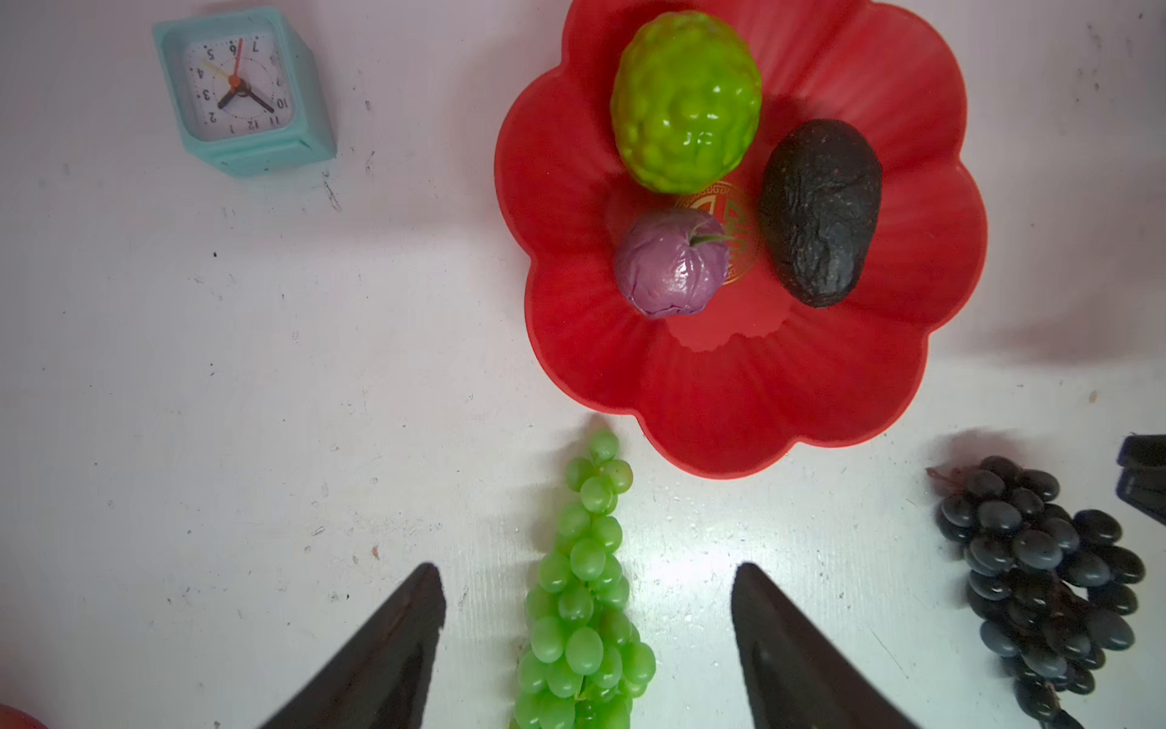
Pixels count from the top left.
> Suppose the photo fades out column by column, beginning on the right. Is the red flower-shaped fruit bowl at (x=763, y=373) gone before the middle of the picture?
yes
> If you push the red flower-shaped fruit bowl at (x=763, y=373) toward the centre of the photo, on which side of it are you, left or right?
right
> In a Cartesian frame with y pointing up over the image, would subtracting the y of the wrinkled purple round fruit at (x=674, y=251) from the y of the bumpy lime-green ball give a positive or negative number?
positive
